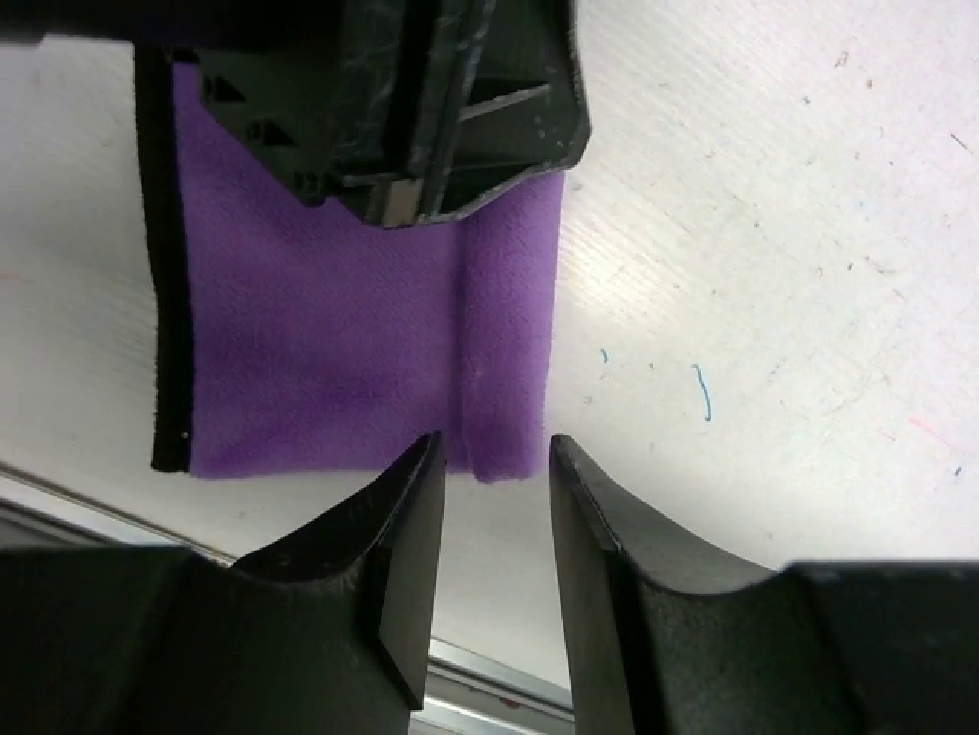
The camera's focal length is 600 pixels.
Q: how much do we shift the wrist sideways to center the fingers on the black edging at (155, 72)
(Unit: m) Roughly is fine.
A: Left: 0.10 m
Q: For the next grasp on the purple towel at (352, 337), shift left or shift right?
A: Left
Q: please estimate depth for the black edging at (155, 72)
(Unit: m) Roughly is fine.
A: Around 0.17 m
Q: what's the forward distance to the purple towel at (352, 337) from the fingertips along the approach axis
(Unit: m) Roughly is fine.
A: Around 0.05 m
